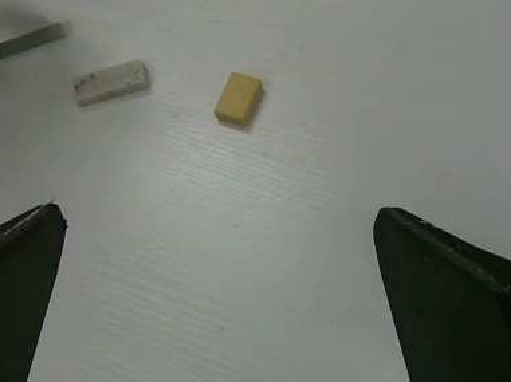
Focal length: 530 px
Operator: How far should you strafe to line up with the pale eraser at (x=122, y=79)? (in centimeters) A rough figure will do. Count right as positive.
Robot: -7
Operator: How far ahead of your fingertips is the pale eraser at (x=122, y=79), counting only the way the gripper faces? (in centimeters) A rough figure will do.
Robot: 20
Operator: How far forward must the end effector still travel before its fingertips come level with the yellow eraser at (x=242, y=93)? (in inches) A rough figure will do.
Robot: 7
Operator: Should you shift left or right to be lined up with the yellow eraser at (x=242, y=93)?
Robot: right
